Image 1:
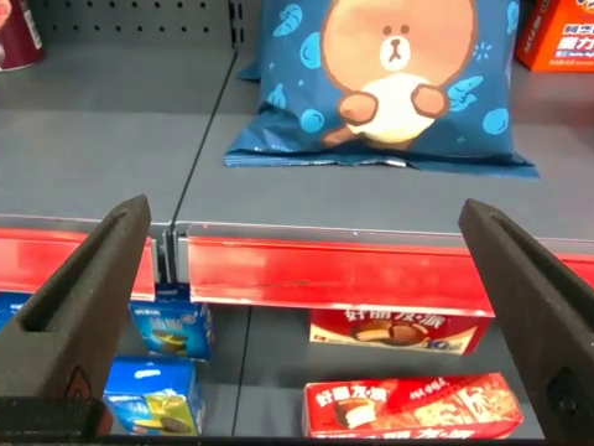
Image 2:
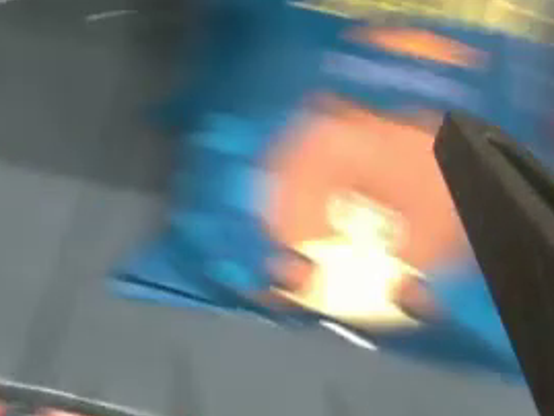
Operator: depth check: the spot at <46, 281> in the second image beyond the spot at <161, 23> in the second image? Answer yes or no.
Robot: no
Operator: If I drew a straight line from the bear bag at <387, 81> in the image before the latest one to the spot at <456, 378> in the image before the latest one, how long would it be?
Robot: 41.1 cm
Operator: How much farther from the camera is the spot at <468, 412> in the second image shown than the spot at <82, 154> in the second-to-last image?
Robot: 4.7 cm
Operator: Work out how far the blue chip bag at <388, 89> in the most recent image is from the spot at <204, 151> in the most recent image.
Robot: 8.8 cm
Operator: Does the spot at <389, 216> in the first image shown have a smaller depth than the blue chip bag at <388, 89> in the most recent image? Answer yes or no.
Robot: yes
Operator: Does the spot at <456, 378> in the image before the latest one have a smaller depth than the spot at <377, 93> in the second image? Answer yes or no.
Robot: no
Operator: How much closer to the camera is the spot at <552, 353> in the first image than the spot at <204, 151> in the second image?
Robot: 24.1 cm
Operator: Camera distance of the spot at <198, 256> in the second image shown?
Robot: 33.6 cm
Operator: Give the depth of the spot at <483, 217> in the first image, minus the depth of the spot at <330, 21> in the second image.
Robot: -18.7 cm
